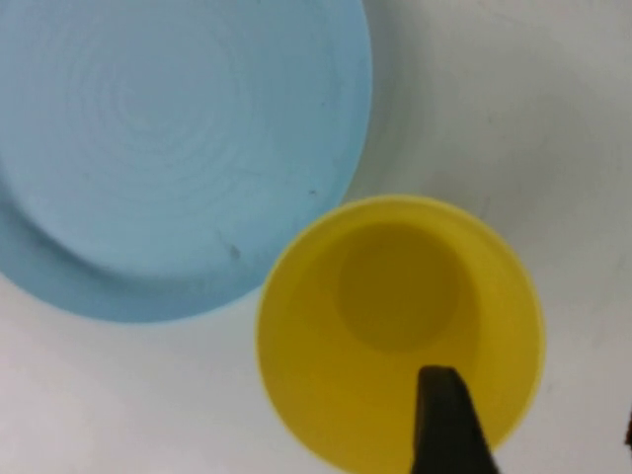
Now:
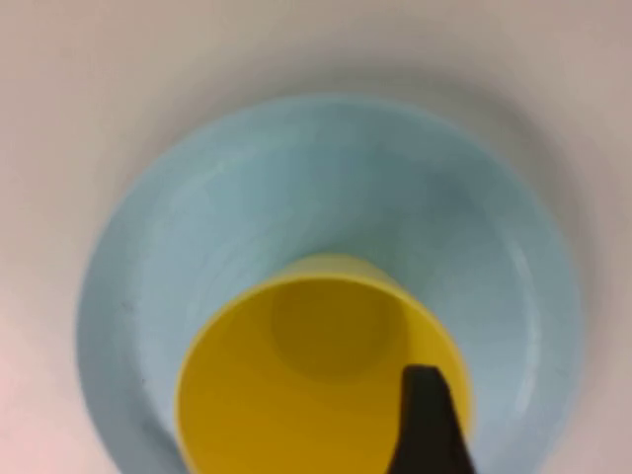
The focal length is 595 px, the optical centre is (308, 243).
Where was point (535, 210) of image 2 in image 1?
out of view
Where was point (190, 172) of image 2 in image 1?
out of view
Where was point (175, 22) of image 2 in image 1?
out of view
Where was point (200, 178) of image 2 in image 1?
out of view
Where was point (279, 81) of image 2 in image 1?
out of view
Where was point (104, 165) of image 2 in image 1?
out of view
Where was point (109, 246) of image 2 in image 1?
out of view
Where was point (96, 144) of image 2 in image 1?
out of view
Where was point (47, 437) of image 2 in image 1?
out of view
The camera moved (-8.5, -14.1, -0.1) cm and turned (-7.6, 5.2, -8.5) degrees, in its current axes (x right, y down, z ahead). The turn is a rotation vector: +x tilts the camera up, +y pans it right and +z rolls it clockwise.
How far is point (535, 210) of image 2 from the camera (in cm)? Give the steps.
In image 1: out of view, so can't triangulate
Depth ≈ 23.4 cm
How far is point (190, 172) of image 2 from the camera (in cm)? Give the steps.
In image 1: out of view, so can't triangulate
Depth ≈ 24.1 cm
